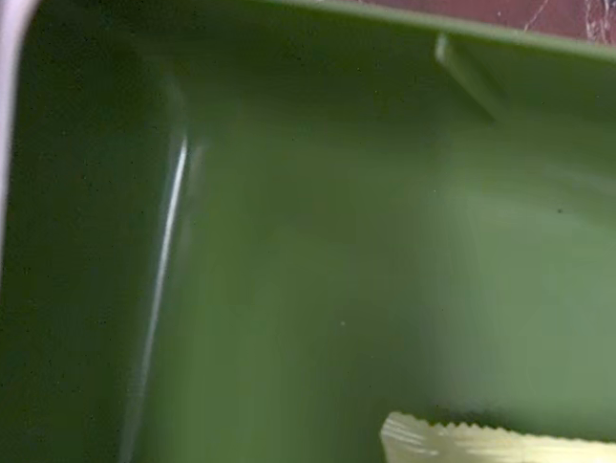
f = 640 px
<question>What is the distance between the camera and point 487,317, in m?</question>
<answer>0.122 metres.</answer>
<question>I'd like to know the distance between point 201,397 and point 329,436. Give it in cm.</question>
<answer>3.4 centimetres.</answer>
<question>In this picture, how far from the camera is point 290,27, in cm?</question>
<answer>10.7 centimetres.</answer>
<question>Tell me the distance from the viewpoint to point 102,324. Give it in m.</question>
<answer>0.153 metres.</answer>
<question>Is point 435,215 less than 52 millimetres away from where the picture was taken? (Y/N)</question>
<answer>N.</answer>
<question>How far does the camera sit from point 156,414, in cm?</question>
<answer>16.4 centimetres.</answer>
